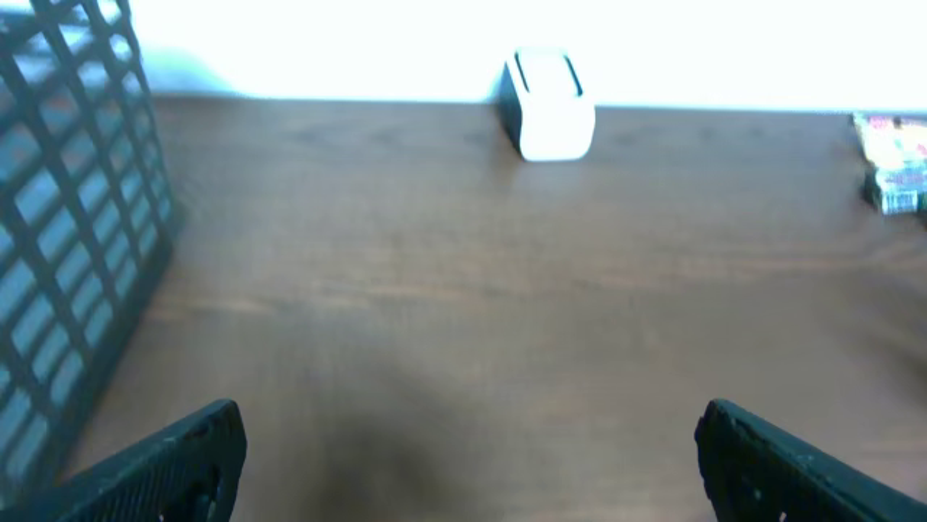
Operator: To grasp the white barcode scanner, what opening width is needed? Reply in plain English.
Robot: The white barcode scanner is roughly 11.7 cm across.
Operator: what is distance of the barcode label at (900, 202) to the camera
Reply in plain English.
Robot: The barcode label at (900, 202) appears at a camera distance of 54.5 cm.
